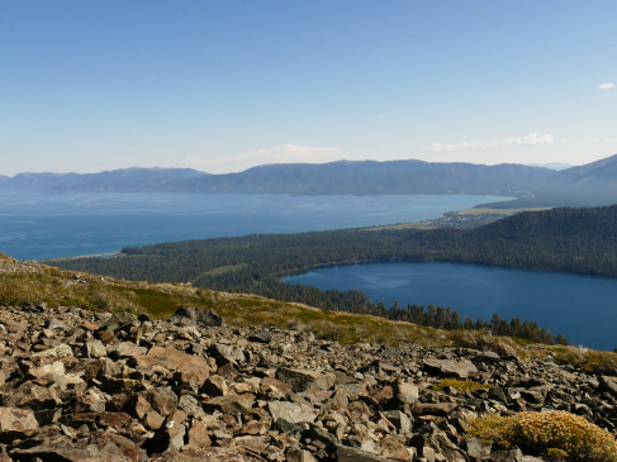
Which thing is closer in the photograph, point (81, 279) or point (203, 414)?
point (203, 414)

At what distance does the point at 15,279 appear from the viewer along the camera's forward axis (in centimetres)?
4863

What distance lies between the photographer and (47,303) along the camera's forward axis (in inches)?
1403

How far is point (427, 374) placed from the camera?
2443cm

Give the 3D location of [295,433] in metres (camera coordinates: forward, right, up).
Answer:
(12.18, -0.29, -5.32)

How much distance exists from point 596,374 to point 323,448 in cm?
2570

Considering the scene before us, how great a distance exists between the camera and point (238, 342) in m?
26.8

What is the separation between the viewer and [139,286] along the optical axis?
6419cm

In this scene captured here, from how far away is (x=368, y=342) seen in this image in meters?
38.0

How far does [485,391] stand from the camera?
1991cm

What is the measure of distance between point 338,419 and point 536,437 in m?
5.86

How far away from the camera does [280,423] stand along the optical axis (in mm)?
12405

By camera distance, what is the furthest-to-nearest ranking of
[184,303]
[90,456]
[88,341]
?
[184,303] → [88,341] → [90,456]

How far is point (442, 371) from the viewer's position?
24276mm

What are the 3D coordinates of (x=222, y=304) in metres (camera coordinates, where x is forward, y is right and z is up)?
(61.30, -10.39, -9.52)

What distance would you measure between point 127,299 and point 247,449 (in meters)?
42.2

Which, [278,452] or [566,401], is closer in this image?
[278,452]

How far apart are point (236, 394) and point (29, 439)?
554 cm

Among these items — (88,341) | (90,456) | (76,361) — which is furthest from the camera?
(88,341)

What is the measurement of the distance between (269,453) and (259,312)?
49316mm

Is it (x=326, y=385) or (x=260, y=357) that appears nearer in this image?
(x=326, y=385)

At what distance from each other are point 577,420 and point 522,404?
5667 mm

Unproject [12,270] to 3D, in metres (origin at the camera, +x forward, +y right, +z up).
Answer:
(56.53, -31.34, -4.66)
